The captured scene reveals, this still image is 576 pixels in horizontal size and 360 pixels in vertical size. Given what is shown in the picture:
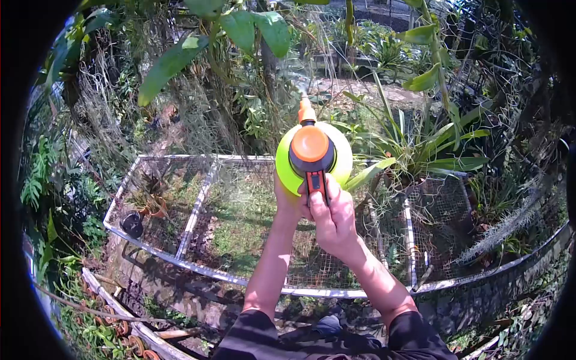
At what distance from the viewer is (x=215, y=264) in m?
1.42

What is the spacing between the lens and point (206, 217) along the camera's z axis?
1715 mm

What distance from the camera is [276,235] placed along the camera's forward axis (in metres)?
0.39

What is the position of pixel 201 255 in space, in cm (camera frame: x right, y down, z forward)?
(-92.0, 67.6, 148.5)

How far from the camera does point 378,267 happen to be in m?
0.27

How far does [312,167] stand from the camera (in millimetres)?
212

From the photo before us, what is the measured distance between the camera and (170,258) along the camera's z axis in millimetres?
903

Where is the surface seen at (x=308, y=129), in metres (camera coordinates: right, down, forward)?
(0.009, -0.047, 0.156)

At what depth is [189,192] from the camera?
196.5 cm

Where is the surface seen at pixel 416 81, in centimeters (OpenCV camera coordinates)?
(8.7, -7.6, 10.0)

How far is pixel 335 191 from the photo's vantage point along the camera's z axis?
224mm

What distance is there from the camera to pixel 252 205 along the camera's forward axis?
6.054 ft
